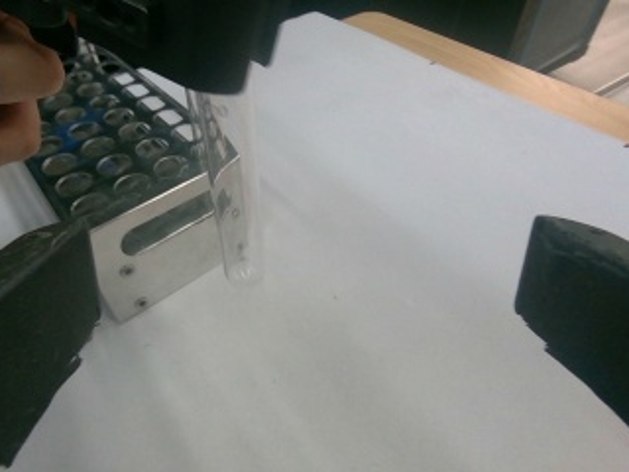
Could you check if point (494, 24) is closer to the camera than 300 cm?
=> Yes
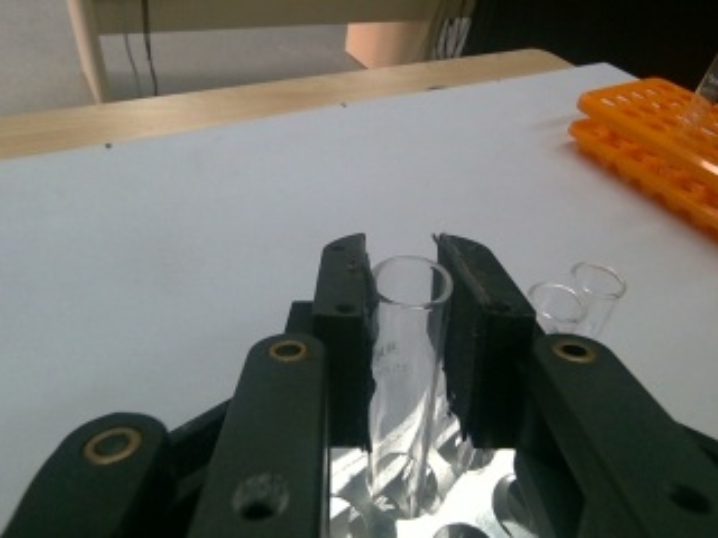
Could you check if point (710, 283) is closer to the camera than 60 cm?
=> Yes
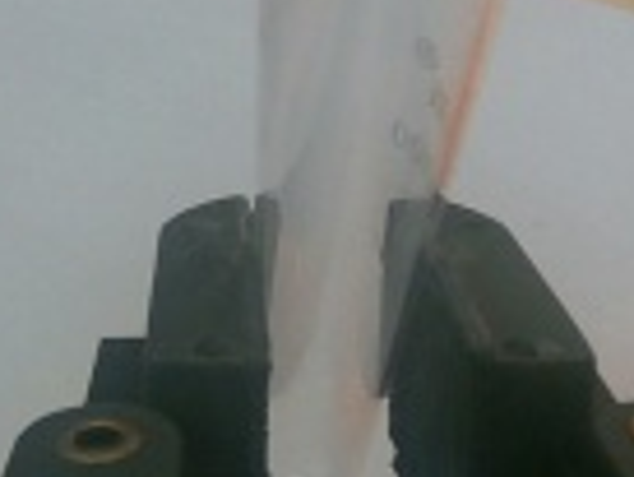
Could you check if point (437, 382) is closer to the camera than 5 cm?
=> No
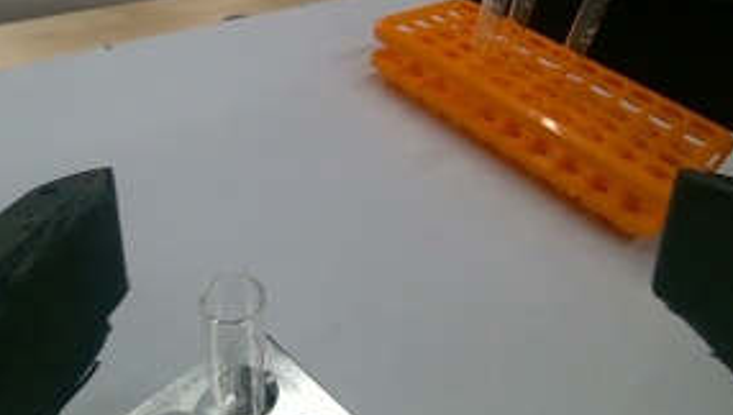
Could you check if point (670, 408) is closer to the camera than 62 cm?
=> Yes
